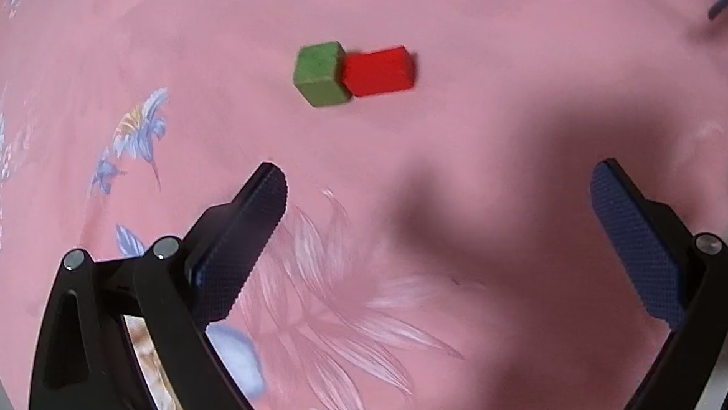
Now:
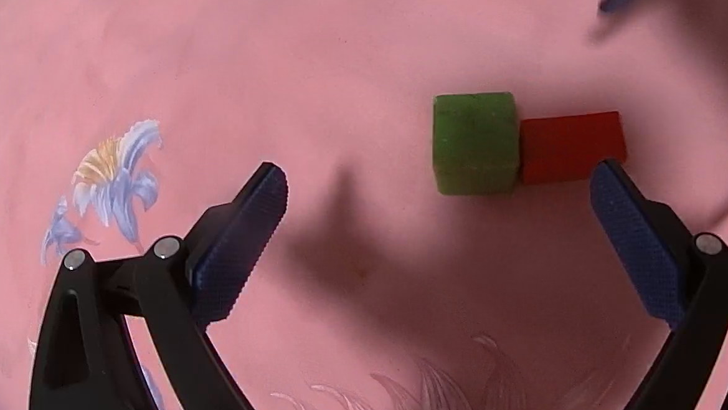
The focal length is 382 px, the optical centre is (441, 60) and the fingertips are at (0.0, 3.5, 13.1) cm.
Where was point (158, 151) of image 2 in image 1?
[167, 105]
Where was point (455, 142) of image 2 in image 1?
[305, 71]
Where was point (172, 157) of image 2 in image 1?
[175, 107]
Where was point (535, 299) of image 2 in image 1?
[357, 166]
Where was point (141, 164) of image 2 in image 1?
[156, 114]
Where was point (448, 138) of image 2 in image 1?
[301, 69]
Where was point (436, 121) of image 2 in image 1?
[297, 61]
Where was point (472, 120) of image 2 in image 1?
[315, 58]
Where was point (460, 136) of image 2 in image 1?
[307, 68]
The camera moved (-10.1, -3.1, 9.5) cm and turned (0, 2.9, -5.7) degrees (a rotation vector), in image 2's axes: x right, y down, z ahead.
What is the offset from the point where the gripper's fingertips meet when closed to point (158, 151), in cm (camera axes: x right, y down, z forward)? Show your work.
Match in image 1: (167, 105)
Lens distortion: too large to triangulate
Estimated depth ≈ 14.6 cm
Right of the camera ≈ -13.9 cm
Down from the camera ≈ 4.5 cm
Offset = (right, down, depth) - fingertips = (-13.9, 4.5, 14.6) - (0.0, 3.5, 13.1) = (-13.9, 1.0, 1.5) cm
Between the fingers? no
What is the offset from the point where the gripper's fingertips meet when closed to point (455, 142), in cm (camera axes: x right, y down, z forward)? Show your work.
Match in image 1: (305, 71)
Lens distortion: small
Corrected for the turn = (305, 71) rotated by (0, -2.9, 5.7) degrees = (282, 56)
Disparity in x = 282 - 455 = -173 px
Pixels from centre = 282 - 441 = -159 px
Depth = (focal length · move right - pixels from centre · move ahead) / disparity = (382 · (-10.1) - (-159) · 9.5) / (-173) = (-3858.2 - (-1510.5)) / (-173) = -2347.7 / (-173) = 13.6 cm
Right of the camera = (x - centre x) · depth / focal length = (455 - 441) · 13.6 / 382 = 0.5 cm
Down from the camera = (y - centre y) · depth / focal length = (142 - 60) · 13.6 / 382 = 2.9 cm
Offset = (right, down, depth) - fingertips = (0.5, 2.9, 13.6) - (0.0, 3.5, 13.1) = (0.5, -0.6, 0.5) cm
Between the fingers? maybe
